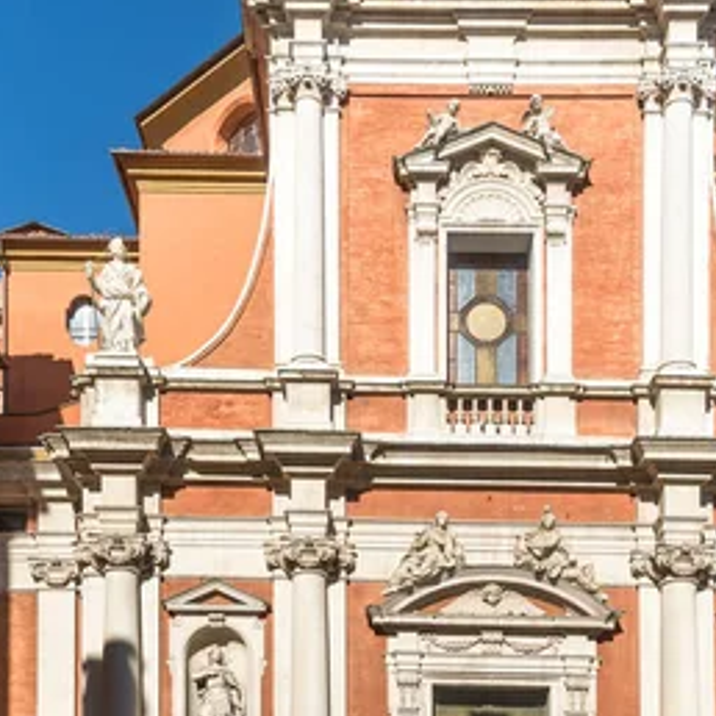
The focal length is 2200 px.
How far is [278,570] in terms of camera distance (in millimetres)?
25451

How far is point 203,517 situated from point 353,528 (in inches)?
69.2

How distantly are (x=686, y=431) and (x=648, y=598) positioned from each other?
1991 mm

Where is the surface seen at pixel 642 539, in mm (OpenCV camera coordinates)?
(3312, 2116, 25586)

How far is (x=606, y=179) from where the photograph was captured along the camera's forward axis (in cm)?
2656

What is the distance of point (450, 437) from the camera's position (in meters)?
25.7

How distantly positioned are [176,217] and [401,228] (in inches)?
125

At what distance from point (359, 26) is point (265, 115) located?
7.29ft

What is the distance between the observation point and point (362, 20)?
2682 cm

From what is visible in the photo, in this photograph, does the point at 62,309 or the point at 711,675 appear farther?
the point at 62,309

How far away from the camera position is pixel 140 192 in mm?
28030

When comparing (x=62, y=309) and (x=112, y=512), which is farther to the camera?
(x=62, y=309)

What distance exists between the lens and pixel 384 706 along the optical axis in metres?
25.4

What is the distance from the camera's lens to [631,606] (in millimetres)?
25625

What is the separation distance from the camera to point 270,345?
86.5 feet

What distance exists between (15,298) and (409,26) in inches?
294

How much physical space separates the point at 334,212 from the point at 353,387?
7.05 ft

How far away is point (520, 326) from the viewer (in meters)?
26.6

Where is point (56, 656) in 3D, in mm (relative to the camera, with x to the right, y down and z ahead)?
(-3472, 3442, 25688)

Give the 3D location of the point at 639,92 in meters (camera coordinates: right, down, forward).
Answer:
(3.42, -3.22, 26.60)
